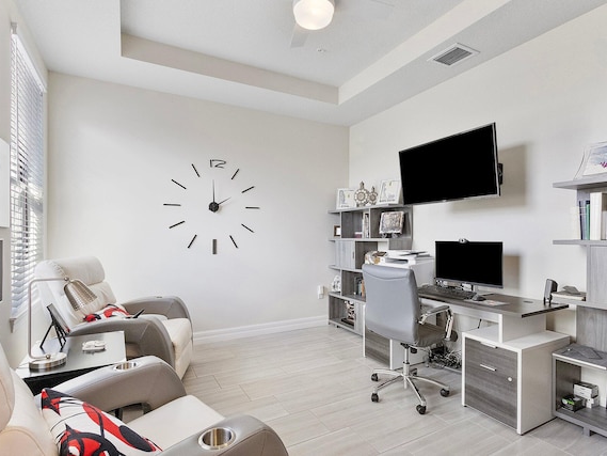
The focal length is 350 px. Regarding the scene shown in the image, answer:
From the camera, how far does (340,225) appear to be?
4.65 meters

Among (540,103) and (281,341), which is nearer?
(540,103)

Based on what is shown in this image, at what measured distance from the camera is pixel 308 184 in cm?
458

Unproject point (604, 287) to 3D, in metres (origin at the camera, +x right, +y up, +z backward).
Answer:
(1.74, -0.35, -2.07)

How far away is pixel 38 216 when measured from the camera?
3.03 metres

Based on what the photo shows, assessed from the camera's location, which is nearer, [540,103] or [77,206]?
[540,103]

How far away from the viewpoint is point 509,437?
212 centimetres

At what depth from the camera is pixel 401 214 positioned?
3824 mm

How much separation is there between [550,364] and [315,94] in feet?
10.5

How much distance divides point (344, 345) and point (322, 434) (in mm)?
1688

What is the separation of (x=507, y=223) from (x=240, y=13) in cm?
269

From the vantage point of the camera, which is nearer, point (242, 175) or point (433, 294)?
point (433, 294)

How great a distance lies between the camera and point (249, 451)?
1020 millimetres

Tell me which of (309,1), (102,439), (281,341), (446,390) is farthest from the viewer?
(281,341)

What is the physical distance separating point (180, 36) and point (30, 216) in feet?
6.26

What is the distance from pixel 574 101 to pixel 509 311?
155 centimetres

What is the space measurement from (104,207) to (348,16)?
2.82 meters

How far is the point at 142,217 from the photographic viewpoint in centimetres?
362

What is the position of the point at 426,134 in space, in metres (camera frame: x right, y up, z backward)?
(1.27, 0.97, -3.67)

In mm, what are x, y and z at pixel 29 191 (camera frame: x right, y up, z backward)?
(-2099, 277, -2678)

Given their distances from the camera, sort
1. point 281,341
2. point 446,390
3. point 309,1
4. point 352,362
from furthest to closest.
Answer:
point 281,341, point 352,362, point 446,390, point 309,1

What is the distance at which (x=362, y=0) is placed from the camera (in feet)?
8.32

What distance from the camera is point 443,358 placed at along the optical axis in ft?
10.7
